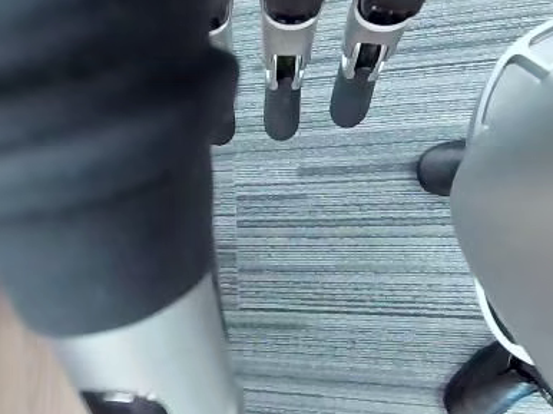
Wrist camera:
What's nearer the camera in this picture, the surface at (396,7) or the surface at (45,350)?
the surface at (396,7)
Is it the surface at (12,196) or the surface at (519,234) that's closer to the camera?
the surface at (12,196)
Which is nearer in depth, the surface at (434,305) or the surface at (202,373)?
the surface at (202,373)
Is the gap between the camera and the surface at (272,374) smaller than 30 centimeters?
no
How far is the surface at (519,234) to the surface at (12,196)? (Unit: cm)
17.4 centimeters
